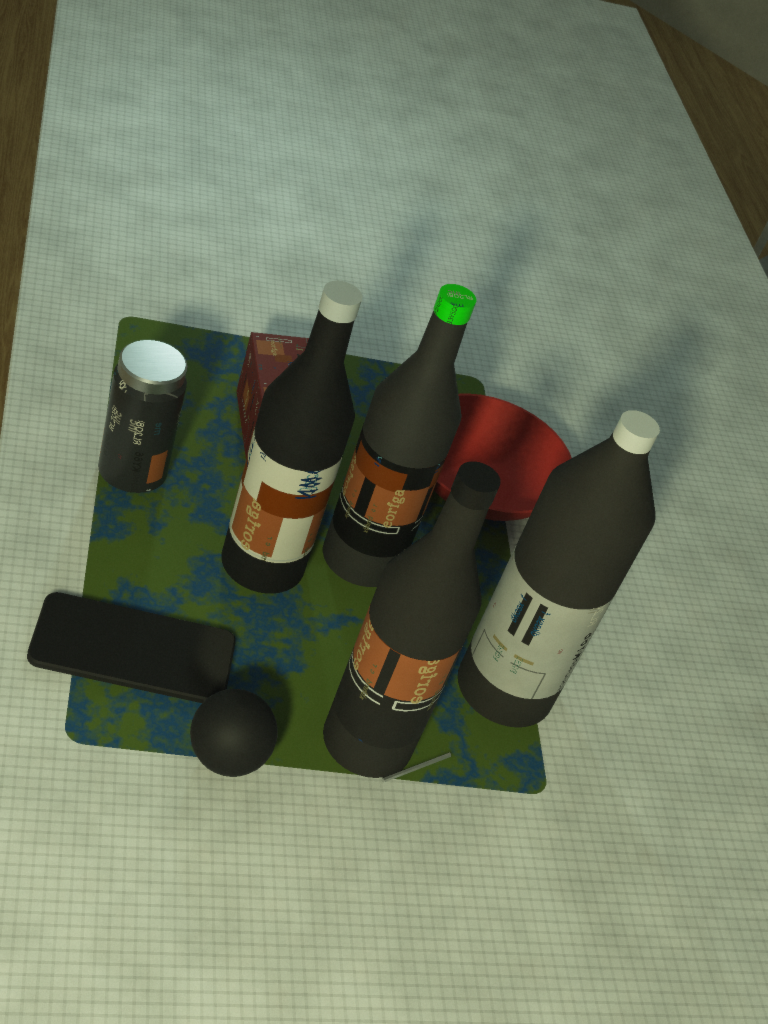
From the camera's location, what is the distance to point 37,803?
1.038 metres

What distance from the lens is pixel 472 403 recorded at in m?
1.443

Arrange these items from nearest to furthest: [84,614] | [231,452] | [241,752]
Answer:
[241,752]
[84,614]
[231,452]

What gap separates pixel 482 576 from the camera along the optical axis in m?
1.328

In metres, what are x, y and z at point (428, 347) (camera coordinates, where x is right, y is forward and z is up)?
(0.035, 1.125, 0.131)

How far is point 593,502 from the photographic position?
104.5 cm

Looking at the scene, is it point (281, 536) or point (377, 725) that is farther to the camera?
point (281, 536)

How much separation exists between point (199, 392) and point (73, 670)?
1.253ft

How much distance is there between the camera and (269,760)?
1.118 m

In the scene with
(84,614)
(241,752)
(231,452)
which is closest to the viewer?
(241,752)

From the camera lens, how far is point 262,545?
120.2 centimetres

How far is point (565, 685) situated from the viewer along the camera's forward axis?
1258mm

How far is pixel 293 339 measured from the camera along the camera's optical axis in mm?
1381

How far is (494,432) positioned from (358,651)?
0.446m

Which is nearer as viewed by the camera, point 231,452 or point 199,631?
point 199,631

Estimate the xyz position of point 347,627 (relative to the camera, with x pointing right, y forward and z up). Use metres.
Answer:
(-0.032, 1.239, -0.101)

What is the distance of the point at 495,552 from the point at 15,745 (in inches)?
19.68

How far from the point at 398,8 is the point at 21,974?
5.388 feet

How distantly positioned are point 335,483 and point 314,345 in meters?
0.296

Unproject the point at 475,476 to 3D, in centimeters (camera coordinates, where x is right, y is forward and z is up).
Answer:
(6.2, 95.6, 2.4)

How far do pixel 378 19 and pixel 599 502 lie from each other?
1.303 meters

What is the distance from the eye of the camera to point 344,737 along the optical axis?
1114 millimetres
